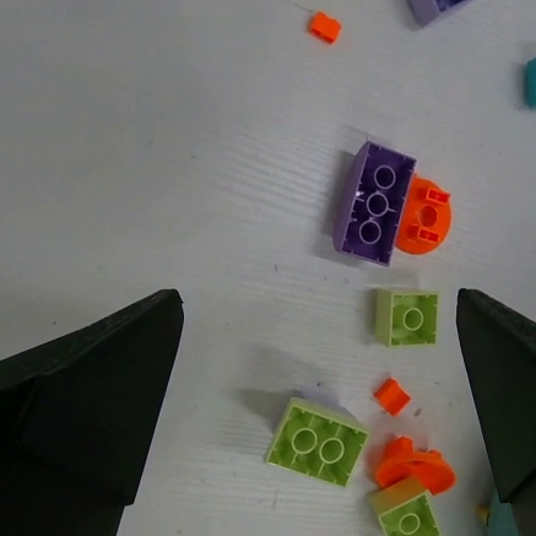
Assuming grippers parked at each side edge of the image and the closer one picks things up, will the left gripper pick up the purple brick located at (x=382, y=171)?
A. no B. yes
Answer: A.
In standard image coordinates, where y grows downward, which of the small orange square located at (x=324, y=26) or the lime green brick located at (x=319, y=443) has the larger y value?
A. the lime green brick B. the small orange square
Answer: A.
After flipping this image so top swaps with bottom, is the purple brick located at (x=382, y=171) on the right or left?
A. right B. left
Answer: A.
